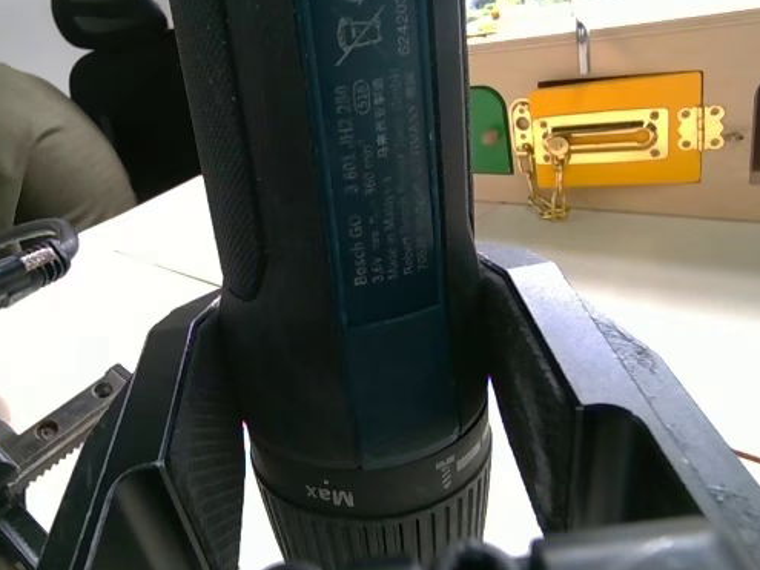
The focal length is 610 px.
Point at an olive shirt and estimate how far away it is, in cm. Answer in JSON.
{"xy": [3, 154], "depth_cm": 86.0}
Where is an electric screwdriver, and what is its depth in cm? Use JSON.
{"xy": [317, 2], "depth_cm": 6.0}
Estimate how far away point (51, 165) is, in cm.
85.5
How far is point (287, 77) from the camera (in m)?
0.062
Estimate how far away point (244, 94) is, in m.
0.064
